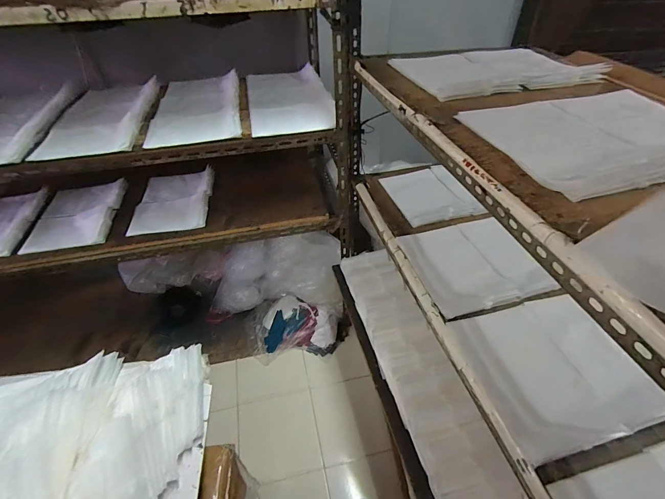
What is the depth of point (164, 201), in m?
1.24
